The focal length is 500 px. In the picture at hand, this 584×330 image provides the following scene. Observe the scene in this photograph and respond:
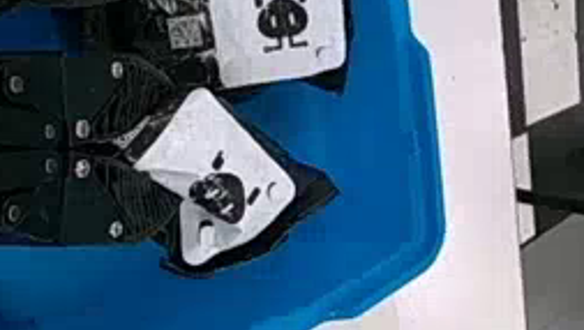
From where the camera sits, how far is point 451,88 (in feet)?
1.218

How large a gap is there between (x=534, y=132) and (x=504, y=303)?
1528 millimetres

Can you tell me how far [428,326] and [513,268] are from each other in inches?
4.57

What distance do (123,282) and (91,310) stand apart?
0.060 feet

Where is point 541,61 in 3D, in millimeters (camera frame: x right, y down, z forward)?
(916, -382, 1747)

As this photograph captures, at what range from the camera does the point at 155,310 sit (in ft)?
0.779

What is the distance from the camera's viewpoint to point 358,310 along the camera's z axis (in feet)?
0.784

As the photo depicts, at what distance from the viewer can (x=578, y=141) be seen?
6.427ft

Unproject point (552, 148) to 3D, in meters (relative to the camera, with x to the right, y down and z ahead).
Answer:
(1.013, -0.062, 1.852)

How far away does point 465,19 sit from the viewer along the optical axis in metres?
0.371

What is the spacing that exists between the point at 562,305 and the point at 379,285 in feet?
7.024

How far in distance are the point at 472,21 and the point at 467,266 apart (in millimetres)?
198

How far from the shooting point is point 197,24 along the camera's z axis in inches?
8.43

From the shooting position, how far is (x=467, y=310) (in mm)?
411

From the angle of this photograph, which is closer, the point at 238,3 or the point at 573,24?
the point at 238,3

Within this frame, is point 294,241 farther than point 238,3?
Yes

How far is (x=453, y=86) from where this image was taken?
373 mm

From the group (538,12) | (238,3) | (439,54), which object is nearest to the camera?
(238,3)

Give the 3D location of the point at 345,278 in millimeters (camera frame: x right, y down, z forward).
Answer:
(27, 56, 248)

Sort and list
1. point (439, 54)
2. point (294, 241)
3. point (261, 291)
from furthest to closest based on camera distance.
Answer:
point (439, 54)
point (294, 241)
point (261, 291)

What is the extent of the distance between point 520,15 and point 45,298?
5.809ft

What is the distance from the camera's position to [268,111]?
287 mm

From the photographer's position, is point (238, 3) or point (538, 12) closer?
point (238, 3)
